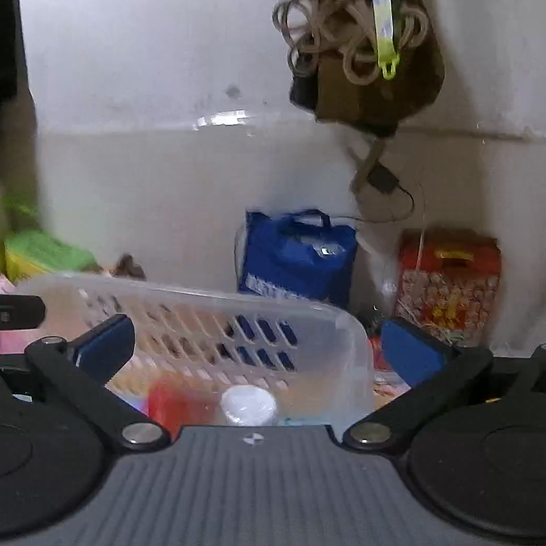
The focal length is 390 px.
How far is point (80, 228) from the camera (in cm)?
103.8
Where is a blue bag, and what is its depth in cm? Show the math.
Pixel: (297, 256)
Edge pixels: (244, 245), (353, 263)
Apparent size = sqrt((353 - 244)**2 + (263 - 245)**2) = 110 px
Physical size ~ 24.4 cm
Distance from the camera = focal length * physical size / apparent size = 390 * 24.4 / 110 = 86.5 cm
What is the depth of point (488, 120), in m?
0.757
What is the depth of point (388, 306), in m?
0.921
